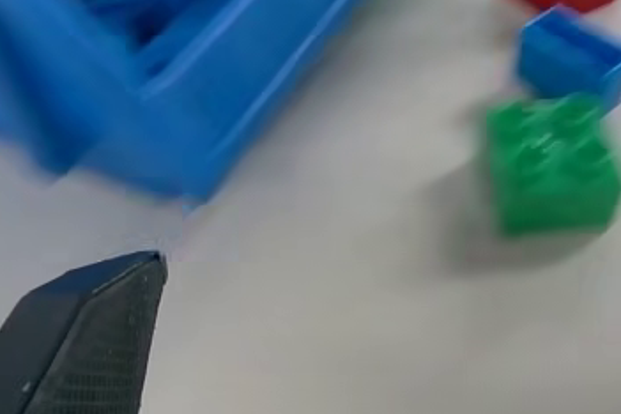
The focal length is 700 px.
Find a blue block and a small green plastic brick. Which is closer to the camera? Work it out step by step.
Blue block: pixel (567, 57), depth ≈ 20.9 cm
Small green plastic brick: pixel (558, 179), depth ≈ 18.2 cm
Comparison: 18.2 < 20.9
Answer: small green plastic brick
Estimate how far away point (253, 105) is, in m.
0.19
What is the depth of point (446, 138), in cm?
22.3
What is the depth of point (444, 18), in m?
0.26
